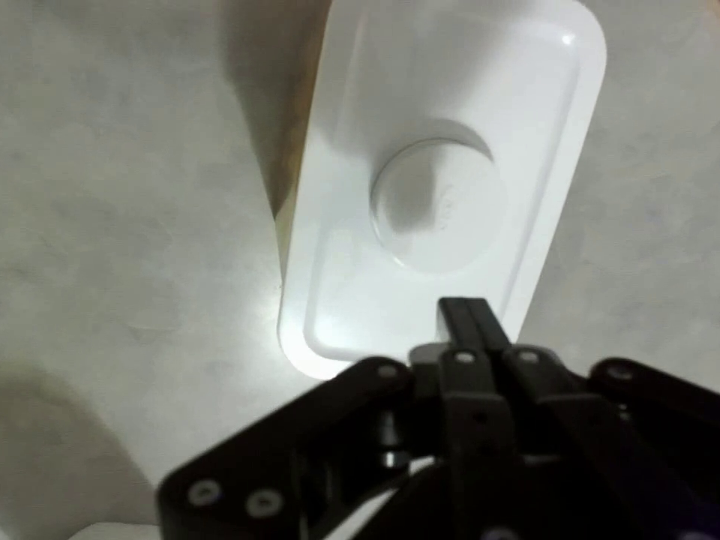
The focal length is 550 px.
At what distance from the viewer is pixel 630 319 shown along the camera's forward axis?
0.46 metres

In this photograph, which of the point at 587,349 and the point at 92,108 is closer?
the point at 92,108

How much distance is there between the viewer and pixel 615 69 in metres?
0.37

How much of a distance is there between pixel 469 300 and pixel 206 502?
3.94 inches

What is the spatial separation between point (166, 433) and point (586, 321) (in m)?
0.34

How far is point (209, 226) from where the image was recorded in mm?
365

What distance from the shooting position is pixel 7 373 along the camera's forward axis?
14.87 inches

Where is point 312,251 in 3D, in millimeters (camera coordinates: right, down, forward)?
(-18, -7, 214)

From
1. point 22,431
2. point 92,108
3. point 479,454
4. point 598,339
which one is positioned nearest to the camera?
point 479,454

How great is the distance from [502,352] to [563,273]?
0.32 metres

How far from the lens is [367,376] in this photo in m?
0.12

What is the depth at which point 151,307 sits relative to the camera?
378mm

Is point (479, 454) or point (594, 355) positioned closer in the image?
point (479, 454)

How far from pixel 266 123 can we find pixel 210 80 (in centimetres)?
4.1

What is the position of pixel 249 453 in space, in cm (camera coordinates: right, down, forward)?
(-1.9, 3.1, 9.4)

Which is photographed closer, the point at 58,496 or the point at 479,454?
the point at 479,454

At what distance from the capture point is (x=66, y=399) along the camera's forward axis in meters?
0.39

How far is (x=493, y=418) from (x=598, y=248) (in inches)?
14.43

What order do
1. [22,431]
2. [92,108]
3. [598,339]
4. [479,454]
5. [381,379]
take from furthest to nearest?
1. [598,339]
2. [22,431]
3. [92,108]
4. [381,379]
5. [479,454]

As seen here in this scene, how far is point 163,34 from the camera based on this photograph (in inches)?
12.57

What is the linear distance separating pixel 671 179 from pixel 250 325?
33.3 cm

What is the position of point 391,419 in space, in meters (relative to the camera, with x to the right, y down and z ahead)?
(0.007, 0.032, 0.119)

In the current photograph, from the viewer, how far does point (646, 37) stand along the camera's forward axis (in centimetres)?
36.8
